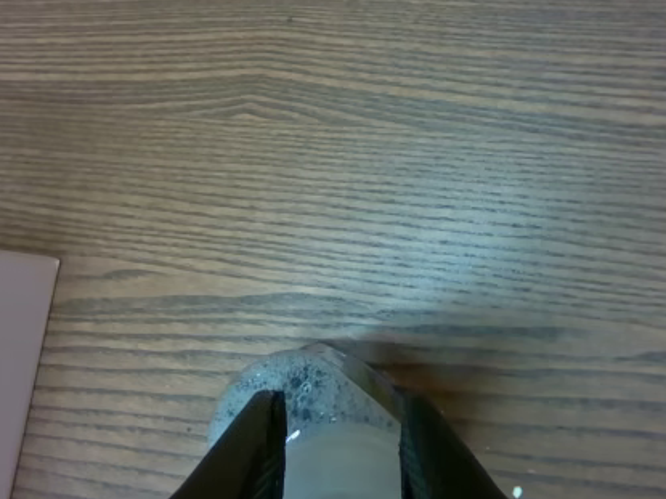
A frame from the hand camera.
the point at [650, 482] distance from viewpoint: 0.197 m.
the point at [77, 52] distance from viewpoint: 0.278 m.
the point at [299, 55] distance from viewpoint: 0.250 m.
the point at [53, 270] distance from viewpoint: 0.264 m.
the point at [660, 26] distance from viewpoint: 0.216 m.
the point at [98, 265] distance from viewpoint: 0.260 m.
